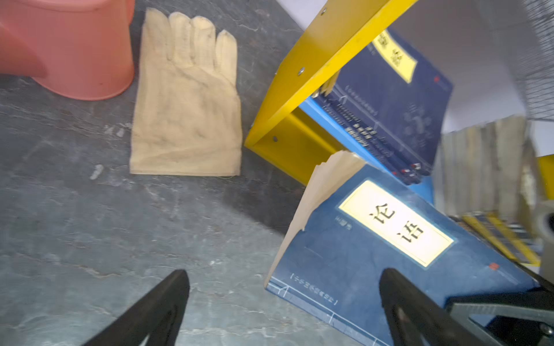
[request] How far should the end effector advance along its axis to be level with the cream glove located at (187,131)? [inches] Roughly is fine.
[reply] 8 inches
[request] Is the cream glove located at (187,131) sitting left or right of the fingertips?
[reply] left
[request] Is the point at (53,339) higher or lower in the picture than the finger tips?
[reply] lower
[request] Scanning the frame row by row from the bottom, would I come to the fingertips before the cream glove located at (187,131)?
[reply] yes
